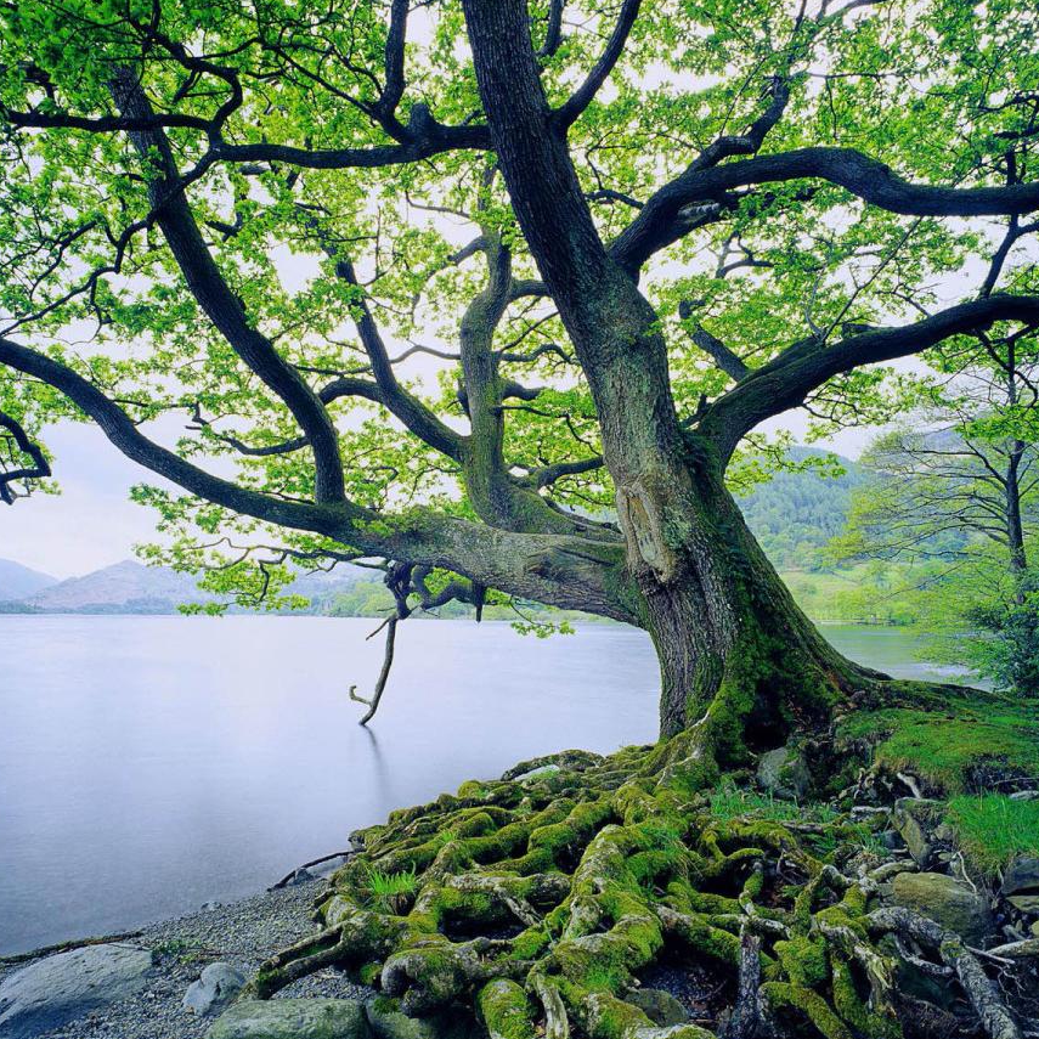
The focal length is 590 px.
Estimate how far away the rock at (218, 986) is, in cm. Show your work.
Edge pixels: (234, 966), (192, 1014)
Real size: about 27.8 cm
Size in the image = sqrt((234 - 192)^2 + (1014 - 966)^2) = 64 px
Depth = focal length * real size / size in the image = 590 * 27.8 / 64 = 256.3 cm
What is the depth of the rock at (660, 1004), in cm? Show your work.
Edge pixels: (634, 988), (685, 1024)
Real size: about 18.7 cm
Size in the image = sqrt((685 - 634)^2 + (1024 - 988)^2) = 62 px
Depth = focal length * real size / size in the image = 590 * 18.7 / 62 = 178.0 cm
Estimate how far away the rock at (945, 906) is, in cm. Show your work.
Edge pixels: (888, 881), (992, 930)
Real size: about 40.4 cm
Size in the image = sqrt((992 - 888)^2 + (930 - 881)^2) = 115 px
Depth = focal length * real size / size in the image = 590 * 40.4 / 115 = 207.3 cm
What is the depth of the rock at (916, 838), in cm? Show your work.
Edge pixels: (902, 800), (931, 868)
Real size: about 34.0 cm
Size in the image = sqrt((931 - 902)^2 + (868 - 800)^2) = 74 px
Depth = focal length * real size / size in the image = 590 * 34.0 / 74 = 271.1 cm
